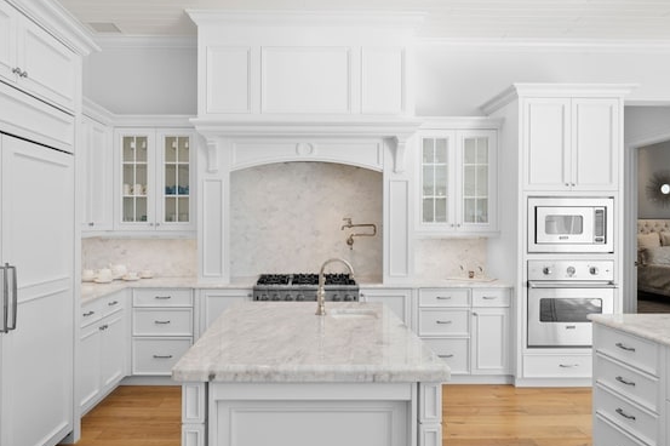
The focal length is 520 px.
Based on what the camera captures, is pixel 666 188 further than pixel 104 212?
Yes

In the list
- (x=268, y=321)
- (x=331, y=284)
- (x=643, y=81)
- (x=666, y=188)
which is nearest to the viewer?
(x=268, y=321)

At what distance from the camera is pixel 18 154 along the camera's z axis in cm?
255

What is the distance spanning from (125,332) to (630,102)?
5251 mm

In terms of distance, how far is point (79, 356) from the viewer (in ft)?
10.7

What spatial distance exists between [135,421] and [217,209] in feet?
5.97

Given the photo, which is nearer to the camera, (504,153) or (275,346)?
(275,346)

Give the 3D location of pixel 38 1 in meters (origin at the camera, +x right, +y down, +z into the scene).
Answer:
(-1.55, -1.15, 2.66)

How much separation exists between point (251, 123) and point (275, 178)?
88 centimetres

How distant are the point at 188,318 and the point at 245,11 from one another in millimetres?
2633

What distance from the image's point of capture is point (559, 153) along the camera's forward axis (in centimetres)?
455

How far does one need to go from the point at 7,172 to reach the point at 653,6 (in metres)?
4.86

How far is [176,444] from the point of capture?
10.6ft

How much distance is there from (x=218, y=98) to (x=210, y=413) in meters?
3.11

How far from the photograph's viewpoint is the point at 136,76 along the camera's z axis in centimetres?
499

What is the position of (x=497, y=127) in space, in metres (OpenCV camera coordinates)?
(1.50, -0.88, 4.89)

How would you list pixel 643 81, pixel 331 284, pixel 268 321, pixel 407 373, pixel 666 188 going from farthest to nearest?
pixel 666 188, pixel 643 81, pixel 331 284, pixel 268 321, pixel 407 373

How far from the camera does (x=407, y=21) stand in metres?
4.47

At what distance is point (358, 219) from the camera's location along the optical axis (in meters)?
5.13

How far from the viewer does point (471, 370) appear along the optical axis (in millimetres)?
4616

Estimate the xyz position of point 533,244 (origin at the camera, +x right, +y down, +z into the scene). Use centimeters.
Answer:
(170, 18, 453)

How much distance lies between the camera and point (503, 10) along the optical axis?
440 centimetres

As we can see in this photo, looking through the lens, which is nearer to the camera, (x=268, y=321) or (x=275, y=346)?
(x=275, y=346)
